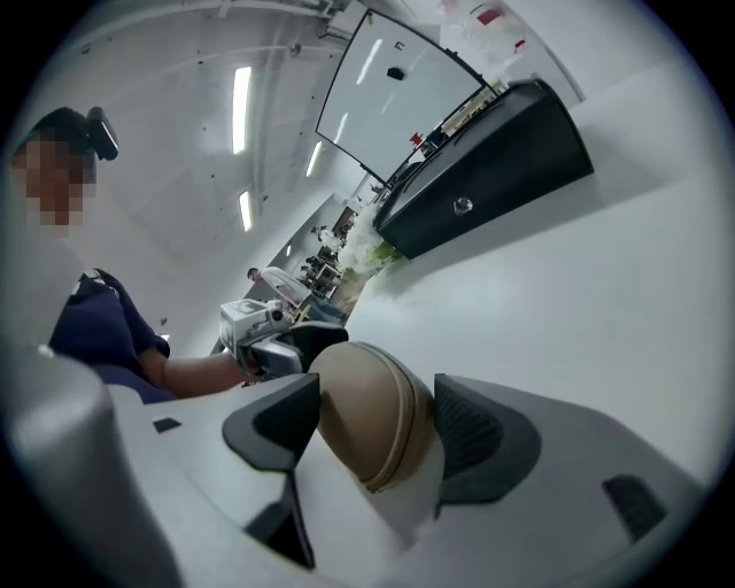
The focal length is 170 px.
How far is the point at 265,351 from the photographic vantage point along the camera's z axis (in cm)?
17.8

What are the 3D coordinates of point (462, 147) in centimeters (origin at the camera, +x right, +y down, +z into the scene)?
(9.3, -14.7, 13.6)

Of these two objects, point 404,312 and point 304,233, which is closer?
point 404,312

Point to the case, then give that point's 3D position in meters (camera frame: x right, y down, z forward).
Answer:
(370,424), at (-0.001, 0.063, 0.071)

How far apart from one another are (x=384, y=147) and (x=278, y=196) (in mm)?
5096

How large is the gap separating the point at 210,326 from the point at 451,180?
5.966 meters

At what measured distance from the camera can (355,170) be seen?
4957mm

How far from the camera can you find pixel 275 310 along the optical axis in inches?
9.85

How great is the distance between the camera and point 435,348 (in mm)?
136

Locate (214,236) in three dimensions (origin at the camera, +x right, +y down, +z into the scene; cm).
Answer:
(-400.8, -141.4, 343.8)

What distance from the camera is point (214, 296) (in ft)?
12.732

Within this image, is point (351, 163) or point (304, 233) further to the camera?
point (304, 233)

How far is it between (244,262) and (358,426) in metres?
5.773

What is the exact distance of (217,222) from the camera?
10.653 feet

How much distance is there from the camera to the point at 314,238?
5.821 m

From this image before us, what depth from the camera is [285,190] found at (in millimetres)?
4939

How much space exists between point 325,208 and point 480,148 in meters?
6.747

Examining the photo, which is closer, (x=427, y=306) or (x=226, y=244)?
(x=427, y=306)
